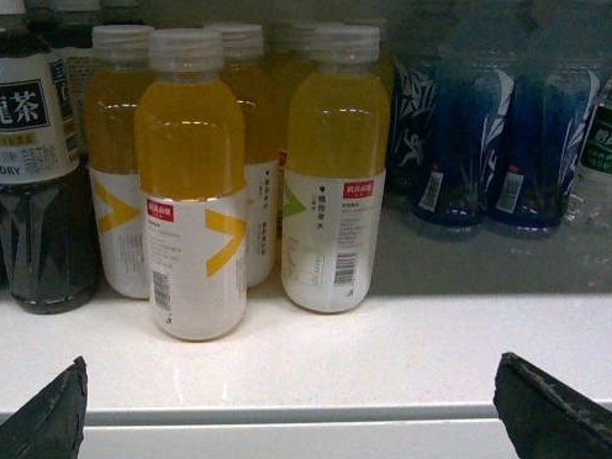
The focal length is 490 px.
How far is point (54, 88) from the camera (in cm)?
29.0
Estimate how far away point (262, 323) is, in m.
0.338
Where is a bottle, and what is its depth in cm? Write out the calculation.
Location: (334, 174)
Edge pixels: (325, 312), (345, 26)
Size in pixels = sqrt((345 - 325)^2 + (312 - 26)^2) = 287 px
Real size: about 18.0 cm
Distance from the camera = focal length * real size / size in pixels = 490 * 18.0 / 287 = 30.7 cm
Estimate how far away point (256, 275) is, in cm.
36.3
